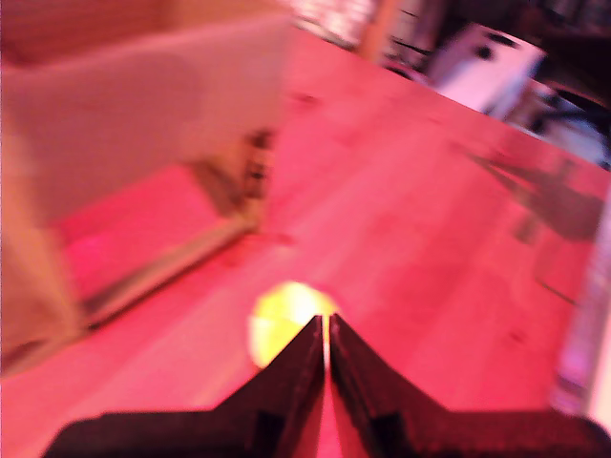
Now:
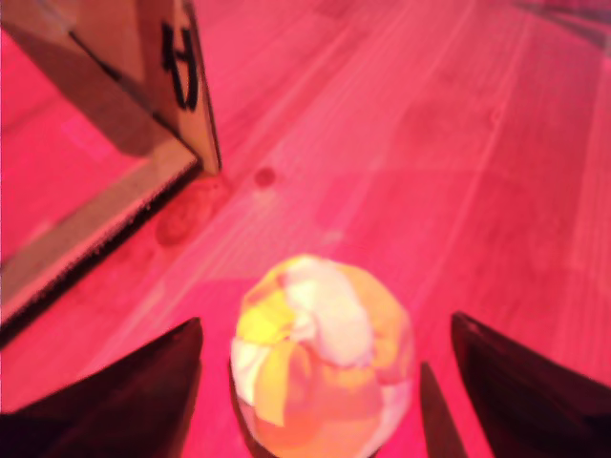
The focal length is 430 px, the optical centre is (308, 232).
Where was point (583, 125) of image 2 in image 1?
[482, 243]
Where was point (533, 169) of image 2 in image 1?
[441, 264]
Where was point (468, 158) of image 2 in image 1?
[405, 250]
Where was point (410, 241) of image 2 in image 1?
[358, 290]
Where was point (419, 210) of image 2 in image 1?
[368, 274]
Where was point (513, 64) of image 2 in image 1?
[452, 197]
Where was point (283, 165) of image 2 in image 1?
[297, 235]
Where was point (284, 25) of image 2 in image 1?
[315, 146]
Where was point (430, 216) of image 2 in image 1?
[373, 278]
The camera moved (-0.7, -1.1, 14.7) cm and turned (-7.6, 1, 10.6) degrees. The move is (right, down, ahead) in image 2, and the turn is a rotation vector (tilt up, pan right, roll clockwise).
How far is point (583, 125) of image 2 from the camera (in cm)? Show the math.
Same point in image 1: (482, 243)
Lens distortion: small
Corrected for the turn = (482, 243) rotated by (7.6, -1, -10.6) degrees = (469, 154)
Parallax in x = 469 - 583 = -114 px
Pixels from centre = 469 - 308 = 161 px
Depth = (focal length * move right - pixels from centre * move ahead) / parallax = (430 * (-0.7) - 161 * 14.7) / (-114) = (-301 - 2366.7) / (-114) = -2667.7 / (-114) = 23.4 cm
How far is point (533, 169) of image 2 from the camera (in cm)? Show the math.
Same point in image 1: (441, 264)
Lens distortion: small
Corrected for the turn = (441, 264) rotated by (7.6, -1, -10.6) degrees = (432, 183)
Parallax in x = 432 - 533 = -101 px
Pixels from centre = 432 - 308 = 124 px
Depth = (focal length * move right - pixels from centre * move ahead) / parallax = (430 * (-0.7) - 124 * 14.7) / (-101) = (-301 - 1822.8) / (-101) = -2123.8 / (-101) = 21.0 cm
